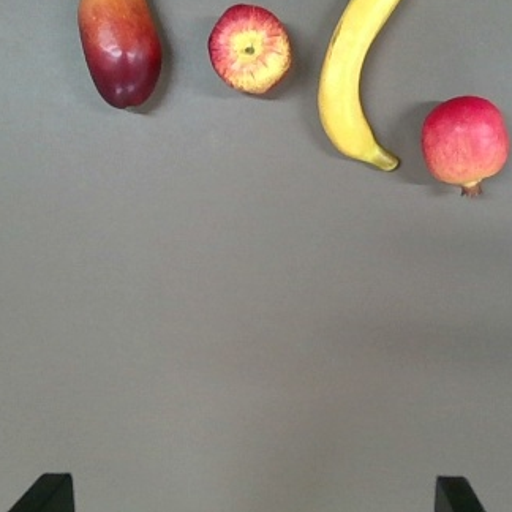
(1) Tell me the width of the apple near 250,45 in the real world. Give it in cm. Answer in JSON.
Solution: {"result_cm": 7.0}
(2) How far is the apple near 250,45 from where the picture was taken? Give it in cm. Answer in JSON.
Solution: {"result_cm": 51.2}
